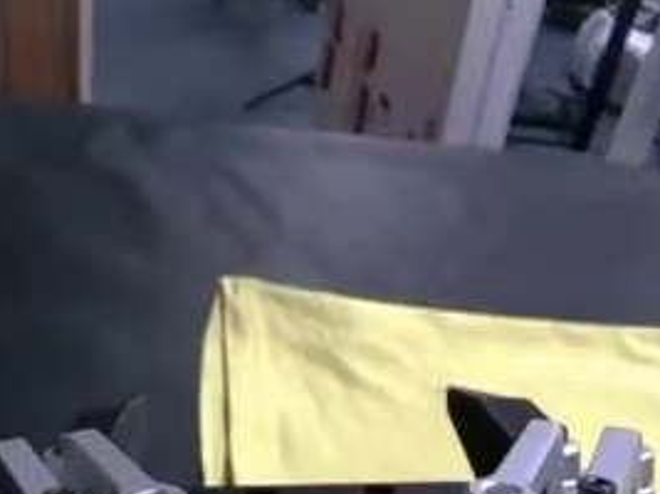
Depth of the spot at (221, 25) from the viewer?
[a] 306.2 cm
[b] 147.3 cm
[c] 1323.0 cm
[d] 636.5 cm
[a] 306.2 cm
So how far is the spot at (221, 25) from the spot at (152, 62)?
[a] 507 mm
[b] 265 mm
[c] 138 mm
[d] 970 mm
[a] 507 mm
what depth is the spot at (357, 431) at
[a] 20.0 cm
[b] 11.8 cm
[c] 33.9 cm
[c] 33.9 cm
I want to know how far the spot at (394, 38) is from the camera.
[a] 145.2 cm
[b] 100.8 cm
[a] 145.2 cm
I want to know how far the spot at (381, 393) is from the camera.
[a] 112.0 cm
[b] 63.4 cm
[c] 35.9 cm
[c] 35.9 cm
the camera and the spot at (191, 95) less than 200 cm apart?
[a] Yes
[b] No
[b] No
